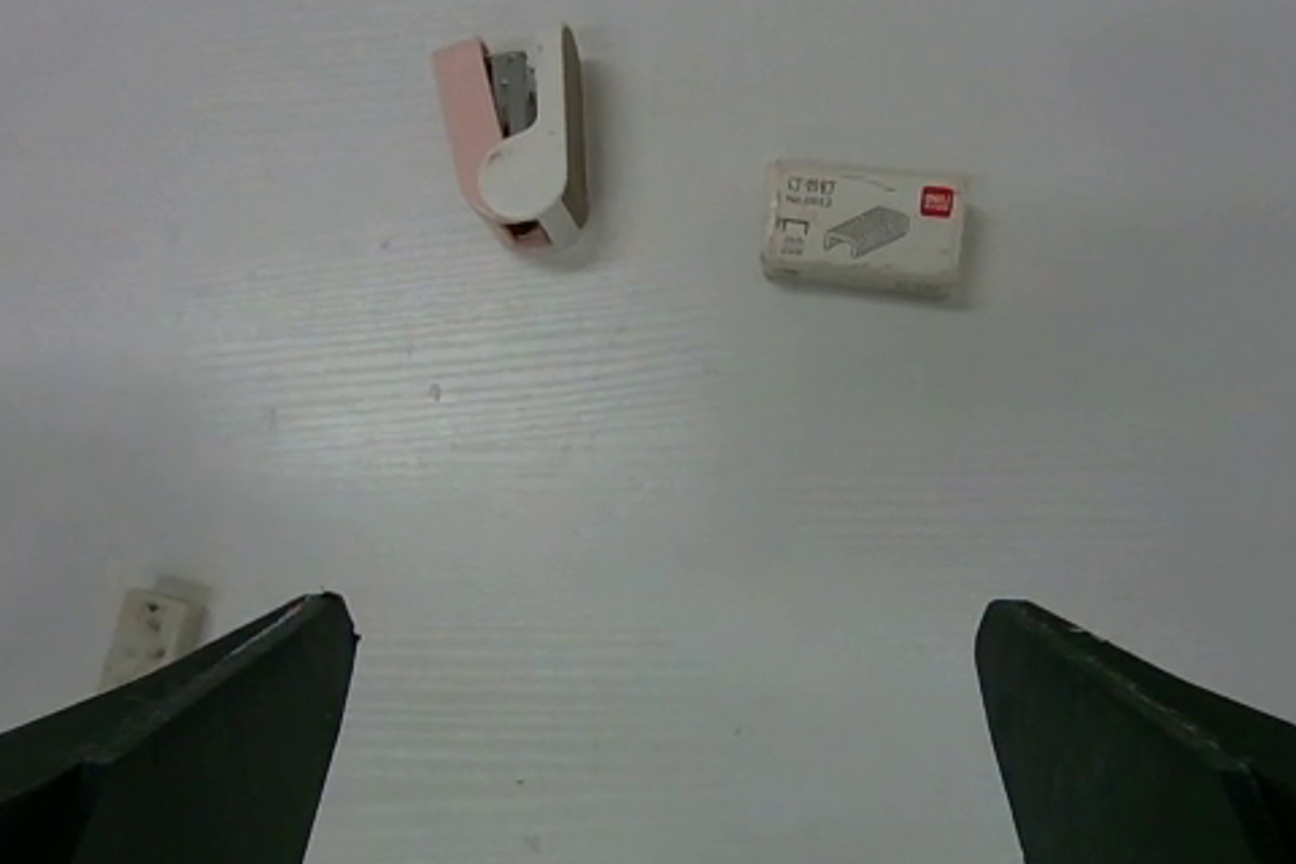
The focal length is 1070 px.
Input: For the pink-white correction tape to reach the white labelled eraser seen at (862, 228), which vertical direction in the image does it need to move?
Output: down
Input: Is the width of the pink-white correction tape smaller than 0.88 inches? Write 1 for yes and 0 for no.
Output: 0
Input: Is the white labelled eraser narrow enough to go between the gripper's fingers at their full opening of 2 inches? Write 1 for yes and 0 for no.
Output: 1
Input: hey, quick one: which side does the white labelled eraser need to scoot toward to be centred horizontally in the picture?
Output: left
Input: On the image's horizontal axis, does the white labelled eraser fall left or right of the pink-white correction tape?
Output: right
